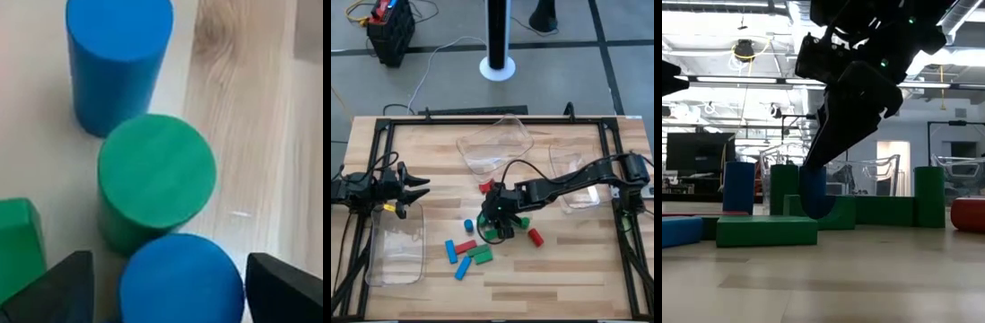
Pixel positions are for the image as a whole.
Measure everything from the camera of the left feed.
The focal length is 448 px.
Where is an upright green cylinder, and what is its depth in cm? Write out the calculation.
Location: (157, 178)
Opposite edges: (120, 126), (176, 227)
Size in pixels = √((176 - 120)² + (227 - 126)²) = 115 px
True size ≈ 2.9 cm
Distance from the camera = focal length · true size / size in pixels = 448 · 2.9 / 115 = 11.3 cm
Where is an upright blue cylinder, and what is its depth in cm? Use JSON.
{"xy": [182, 300], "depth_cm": 10.3}
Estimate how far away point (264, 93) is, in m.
0.185
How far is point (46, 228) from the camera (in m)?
0.165
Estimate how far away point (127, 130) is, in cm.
11.4
